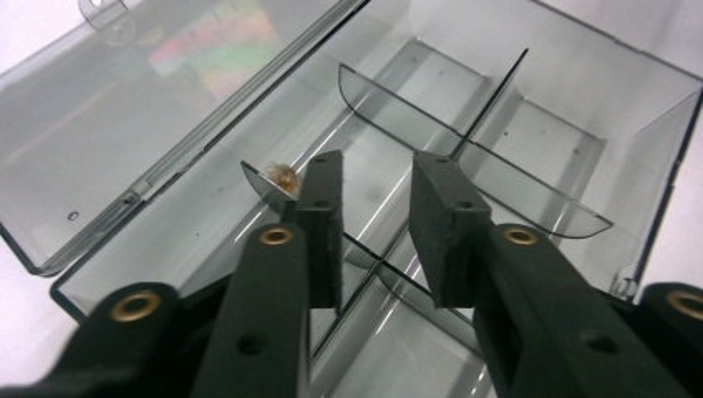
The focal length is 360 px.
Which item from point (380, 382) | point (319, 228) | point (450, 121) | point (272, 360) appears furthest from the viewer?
point (450, 121)

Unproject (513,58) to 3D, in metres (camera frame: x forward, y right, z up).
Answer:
(0.164, 0.075, 0.064)

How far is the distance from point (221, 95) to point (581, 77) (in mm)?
160

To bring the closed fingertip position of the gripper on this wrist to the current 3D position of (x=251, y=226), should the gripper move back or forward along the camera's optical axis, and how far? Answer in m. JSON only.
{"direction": "forward", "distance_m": 0.029}

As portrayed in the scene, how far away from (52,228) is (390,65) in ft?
0.536

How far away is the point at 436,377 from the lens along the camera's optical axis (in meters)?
0.123

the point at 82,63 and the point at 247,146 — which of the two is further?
the point at 82,63

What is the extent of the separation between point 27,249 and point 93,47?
10.7 centimetres

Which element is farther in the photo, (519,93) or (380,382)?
(519,93)

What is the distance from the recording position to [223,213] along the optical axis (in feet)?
0.471

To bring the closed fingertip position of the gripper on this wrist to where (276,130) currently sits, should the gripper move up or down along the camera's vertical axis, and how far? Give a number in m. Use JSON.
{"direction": "up", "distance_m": 0.033}

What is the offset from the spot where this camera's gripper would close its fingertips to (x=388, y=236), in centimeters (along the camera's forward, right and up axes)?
(3.0, 0.5, -0.8)

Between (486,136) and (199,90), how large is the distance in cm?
13.7

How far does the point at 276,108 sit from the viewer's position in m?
0.129

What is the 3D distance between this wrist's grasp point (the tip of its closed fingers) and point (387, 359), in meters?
0.051

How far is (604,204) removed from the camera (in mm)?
157

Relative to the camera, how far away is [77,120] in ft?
0.528

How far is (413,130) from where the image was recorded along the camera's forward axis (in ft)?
0.507

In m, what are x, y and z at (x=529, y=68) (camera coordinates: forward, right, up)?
(0.163, 0.082, 0.059)

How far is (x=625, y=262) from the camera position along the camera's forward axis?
104 millimetres

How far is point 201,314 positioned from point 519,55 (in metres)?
0.165

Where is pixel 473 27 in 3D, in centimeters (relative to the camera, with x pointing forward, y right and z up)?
(16.4, 5.7, 7.9)

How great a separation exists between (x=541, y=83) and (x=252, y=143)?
0.436 ft

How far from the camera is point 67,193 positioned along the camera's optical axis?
146 millimetres

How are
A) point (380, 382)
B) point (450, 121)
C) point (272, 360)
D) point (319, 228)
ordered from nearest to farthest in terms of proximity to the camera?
point (272, 360) → point (319, 228) → point (380, 382) → point (450, 121)

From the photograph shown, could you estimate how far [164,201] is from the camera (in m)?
0.102

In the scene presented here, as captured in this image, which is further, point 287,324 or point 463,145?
point 463,145
